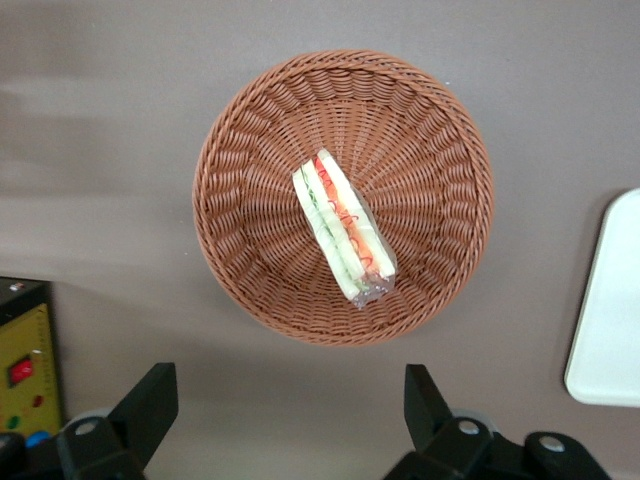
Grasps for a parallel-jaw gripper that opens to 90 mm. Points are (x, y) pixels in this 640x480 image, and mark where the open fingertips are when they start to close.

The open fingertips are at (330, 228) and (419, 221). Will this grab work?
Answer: No

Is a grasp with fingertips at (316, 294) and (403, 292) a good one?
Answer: No

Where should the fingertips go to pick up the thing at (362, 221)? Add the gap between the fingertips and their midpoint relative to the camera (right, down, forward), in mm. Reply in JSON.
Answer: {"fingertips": [[325, 274], [394, 239]], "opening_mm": 68, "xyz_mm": [33, 11, 343]}

